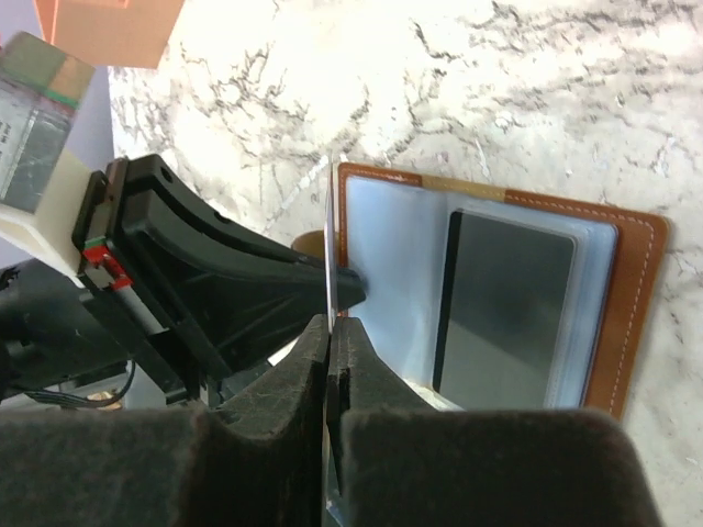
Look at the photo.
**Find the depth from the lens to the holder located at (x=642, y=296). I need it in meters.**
It's roughly 0.153 m from the lens.

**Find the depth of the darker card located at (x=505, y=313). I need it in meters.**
It's roughly 0.185 m from the lens.

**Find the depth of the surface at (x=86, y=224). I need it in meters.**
It's roughly 0.176 m from the lens.

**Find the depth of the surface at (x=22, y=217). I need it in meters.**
It's roughly 0.145 m from the lens.

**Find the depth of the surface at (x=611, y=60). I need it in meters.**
It's roughly 0.149 m from the lens.

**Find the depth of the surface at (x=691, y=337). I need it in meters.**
It's roughly 0.145 m from the lens.

